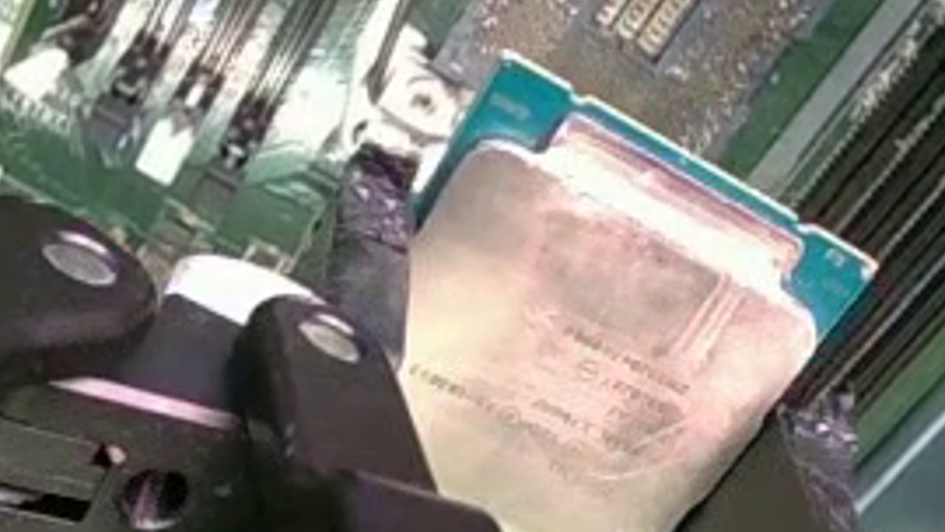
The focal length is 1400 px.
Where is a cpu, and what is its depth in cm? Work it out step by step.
Location: (624, 348)
Endpoints: (412, 236), (746, 440)
Size in pixels = √((746 - 412)² + (440 - 236)²) = 391 px
Physical size ≈ 4.2 cm
Depth = focal length · physical size / size in pixels = 1400 · 4.2 / 391 = 15.0 cm
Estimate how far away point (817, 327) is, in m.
0.146
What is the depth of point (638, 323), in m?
0.142
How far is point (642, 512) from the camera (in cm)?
15.5
